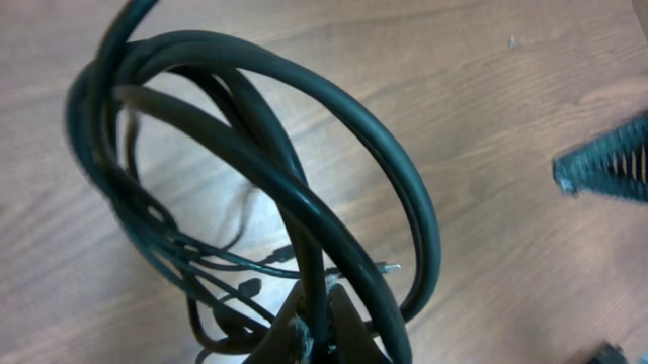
nearer to lens (the spot at pixel (623,26) / the spot at pixel (548,217)) = The spot at pixel (548,217).
spatial distance the spot at pixel (621,225) to the spot at pixel (158,158) = 0.719m.
the spot at pixel (114,329) depth value = 0.310m.
greater camera distance (the spot at pixel (621,225), the spot at pixel (631,130)) = The spot at pixel (621,225).
